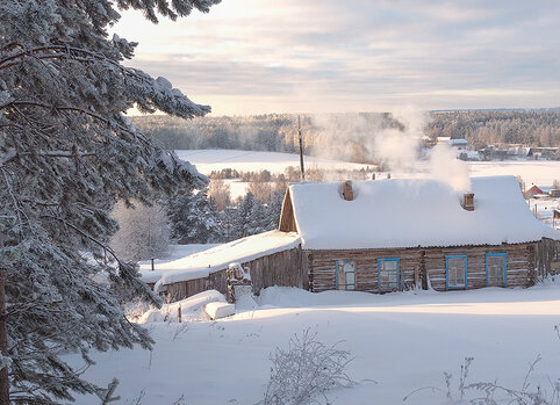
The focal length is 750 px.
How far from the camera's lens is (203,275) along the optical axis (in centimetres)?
3029

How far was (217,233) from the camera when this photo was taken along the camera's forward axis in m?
75.0

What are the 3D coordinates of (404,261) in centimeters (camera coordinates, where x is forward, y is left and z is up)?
(3174, -535, -257)

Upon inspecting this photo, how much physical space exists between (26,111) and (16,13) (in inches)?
44.0

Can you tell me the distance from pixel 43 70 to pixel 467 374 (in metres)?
5.27

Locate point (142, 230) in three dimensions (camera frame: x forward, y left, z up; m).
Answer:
(64.92, 11.51, -2.51)

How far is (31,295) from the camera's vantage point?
270 inches

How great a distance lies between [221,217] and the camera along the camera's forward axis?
78.2 meters

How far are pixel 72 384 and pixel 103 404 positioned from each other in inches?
12.5

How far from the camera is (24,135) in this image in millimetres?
7125

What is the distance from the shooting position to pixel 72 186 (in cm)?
734

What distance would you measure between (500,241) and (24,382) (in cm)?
2705

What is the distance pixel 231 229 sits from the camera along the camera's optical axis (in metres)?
72.0

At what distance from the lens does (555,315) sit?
14.1 metres

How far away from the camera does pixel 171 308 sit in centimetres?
2430

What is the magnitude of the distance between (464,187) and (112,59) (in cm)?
2864

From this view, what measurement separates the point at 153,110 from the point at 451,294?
25.4 metres

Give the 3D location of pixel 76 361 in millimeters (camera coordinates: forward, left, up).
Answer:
(11267, 2994, -2378)
